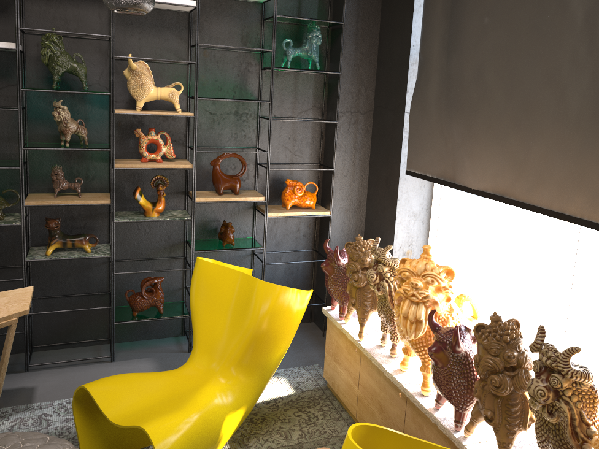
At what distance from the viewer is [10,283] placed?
3.53 meters

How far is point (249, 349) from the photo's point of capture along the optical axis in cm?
268

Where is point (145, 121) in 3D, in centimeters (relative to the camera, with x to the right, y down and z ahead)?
(-102, -69, 357)

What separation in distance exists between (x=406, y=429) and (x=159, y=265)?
81.5 inches

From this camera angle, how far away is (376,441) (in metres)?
1.64

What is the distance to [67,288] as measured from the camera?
3666 millimetres

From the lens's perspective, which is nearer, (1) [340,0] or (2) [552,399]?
(2) [552,399]

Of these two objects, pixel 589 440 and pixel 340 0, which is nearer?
pixel 589 440

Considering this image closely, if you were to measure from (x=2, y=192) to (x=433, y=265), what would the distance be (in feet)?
8.38

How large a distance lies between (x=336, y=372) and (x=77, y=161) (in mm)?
2094

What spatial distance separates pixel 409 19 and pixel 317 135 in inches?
41.7

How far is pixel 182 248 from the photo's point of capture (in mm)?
3876

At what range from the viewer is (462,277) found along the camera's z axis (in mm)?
4600

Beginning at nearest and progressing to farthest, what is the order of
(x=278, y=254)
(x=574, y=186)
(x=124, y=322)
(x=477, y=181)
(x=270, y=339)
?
(x=574, y=186) → (x=270, y=339) → (x=477, y=181) → (x=124, y=322) → (x=278, y=254)

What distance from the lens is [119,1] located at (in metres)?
22.7

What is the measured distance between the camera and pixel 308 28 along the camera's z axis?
3.68 meters

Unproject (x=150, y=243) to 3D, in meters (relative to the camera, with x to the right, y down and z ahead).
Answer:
(-1.03, 0.13, 3.79)

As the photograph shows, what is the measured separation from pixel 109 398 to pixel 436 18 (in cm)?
270

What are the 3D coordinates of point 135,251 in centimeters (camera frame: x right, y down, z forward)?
(-112, 18, 377)

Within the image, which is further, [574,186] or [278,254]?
[278,254]

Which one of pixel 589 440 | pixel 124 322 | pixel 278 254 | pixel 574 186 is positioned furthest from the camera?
pixel 278 254

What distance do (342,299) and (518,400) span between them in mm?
1318

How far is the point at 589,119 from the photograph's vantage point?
2218 mm
